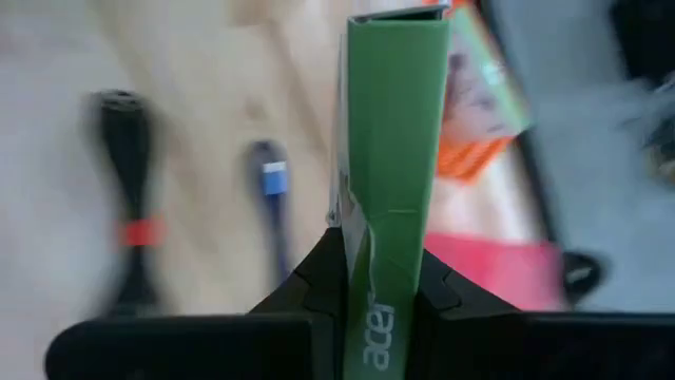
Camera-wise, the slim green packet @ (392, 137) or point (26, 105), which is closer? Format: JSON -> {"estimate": "slim green packet @ (392, 137)"}
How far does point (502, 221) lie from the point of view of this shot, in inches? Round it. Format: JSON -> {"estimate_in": 16}
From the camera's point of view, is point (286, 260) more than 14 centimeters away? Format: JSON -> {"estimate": true}
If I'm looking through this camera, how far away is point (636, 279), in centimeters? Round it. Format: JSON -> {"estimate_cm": 209}
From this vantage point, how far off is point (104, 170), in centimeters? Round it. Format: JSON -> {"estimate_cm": 23}
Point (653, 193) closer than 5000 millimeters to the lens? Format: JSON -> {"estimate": true}
